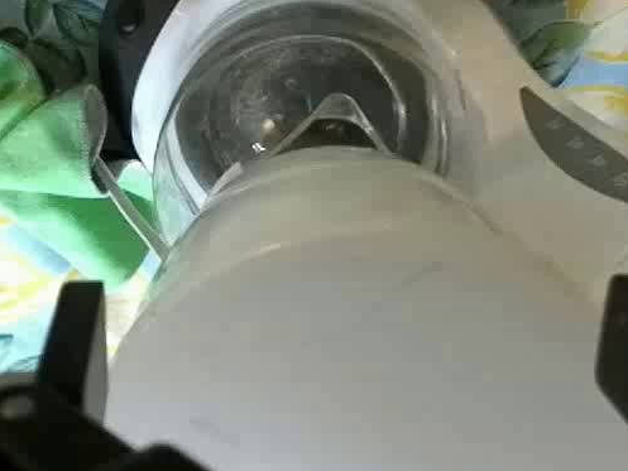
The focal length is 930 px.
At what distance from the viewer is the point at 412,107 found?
1.519 feet

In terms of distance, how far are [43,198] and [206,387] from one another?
12.50 inches

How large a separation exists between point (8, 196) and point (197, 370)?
325 mm

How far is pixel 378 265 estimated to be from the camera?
0.786ft

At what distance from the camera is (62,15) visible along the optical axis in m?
0.50

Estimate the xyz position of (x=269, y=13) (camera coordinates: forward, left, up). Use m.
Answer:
(0.463, 0.023, 0.112)

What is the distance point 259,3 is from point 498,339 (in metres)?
0.28

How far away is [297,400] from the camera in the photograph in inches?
9.59

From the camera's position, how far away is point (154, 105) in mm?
481

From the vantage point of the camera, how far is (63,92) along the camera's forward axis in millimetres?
489

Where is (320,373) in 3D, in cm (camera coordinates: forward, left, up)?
(24.2, -0.1, -3.5)

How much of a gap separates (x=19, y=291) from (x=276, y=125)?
23.1 cm

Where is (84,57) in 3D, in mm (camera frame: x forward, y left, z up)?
(516, 132, 102)

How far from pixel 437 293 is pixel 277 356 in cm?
4.4

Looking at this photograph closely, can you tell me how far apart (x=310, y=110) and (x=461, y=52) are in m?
0.08

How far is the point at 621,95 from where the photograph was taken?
554 mm

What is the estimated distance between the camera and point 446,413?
0.788 feet

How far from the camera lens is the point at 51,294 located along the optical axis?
59.5 centimetres
